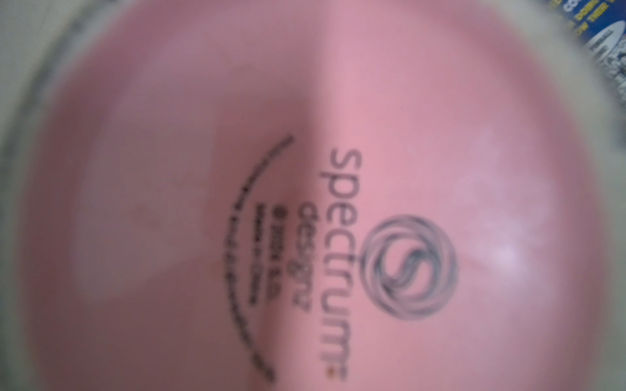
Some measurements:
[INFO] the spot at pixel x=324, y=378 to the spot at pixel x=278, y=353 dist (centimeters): 1.4
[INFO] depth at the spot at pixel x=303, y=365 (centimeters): 6.9
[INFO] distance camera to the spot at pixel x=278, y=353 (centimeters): 5.9
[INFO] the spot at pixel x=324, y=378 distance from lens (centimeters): 5.8
